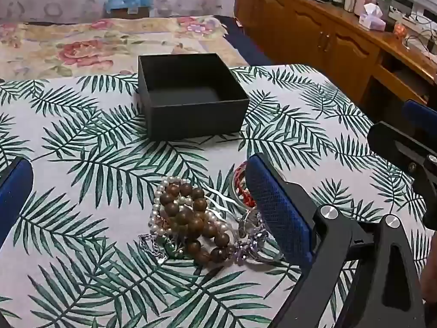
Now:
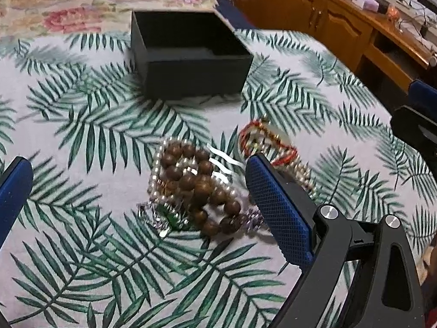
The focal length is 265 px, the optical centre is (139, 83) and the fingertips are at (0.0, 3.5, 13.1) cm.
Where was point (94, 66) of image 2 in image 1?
[104, 109]
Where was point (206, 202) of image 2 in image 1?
[199, 234]
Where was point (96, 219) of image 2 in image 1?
[103, 248]
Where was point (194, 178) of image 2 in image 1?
[189, 214]
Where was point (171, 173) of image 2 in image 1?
[169, 209]
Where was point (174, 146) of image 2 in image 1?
[173, 185]
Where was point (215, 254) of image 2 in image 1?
[206, 280]
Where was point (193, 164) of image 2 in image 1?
[189, 201]
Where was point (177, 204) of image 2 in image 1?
[174, 236]
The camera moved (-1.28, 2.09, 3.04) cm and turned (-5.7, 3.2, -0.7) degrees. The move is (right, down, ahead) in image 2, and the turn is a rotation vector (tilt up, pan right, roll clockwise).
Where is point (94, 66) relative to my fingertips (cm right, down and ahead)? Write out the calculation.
Same point in image 1: (104, 109)
Lens distortion: small
Corrected for the turn = (104, 109) rotated by (5.7, -3.2, 0.7) degrees = (89, 82)
Disparity in y = 82 - 66 = 16 px
Pixels from centre = 82 - 83 = -1 px
Depth = (focal length * move down - pixels from centre * move ahead) / disparity = (265 * 2.09 - (-1) * 3.04) / 16 = (553.85 - (-3.04)) / 16 = 556.89 / 16 = 34.8 cm
Right of the camera = (x - centre x) * depth / focal length = (94 - 139) * 34.8 / 265 = -5.9 cm
Down from the camera = (y - centre y) * depth / focal length = (66 - 83) * 34.8 / 265 = -2.2 cm
From the fingertips = (right, down, depth) - fingertips = (-5.9, -2.2, 34.8) - (0.0, 3.5, 13.1) = (-5.9, -5.7, 21.7) cm
Between the fingers? no
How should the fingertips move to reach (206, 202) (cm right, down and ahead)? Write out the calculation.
Same point in image 1: (199, 234)
Lens distortion: too large to triangulate
Depth ~ 18.8 cm
Right of the camera ~ 5.2 cm
Down from the camera ~ 9.3 cm
From the fingertips = (right, down, depth) - fingertips = (5.2, 9.3, 18.8) - (0.0, 3.5, 13.1) = (5.2, 5.8, 5.7) cm
Between the fingers? no
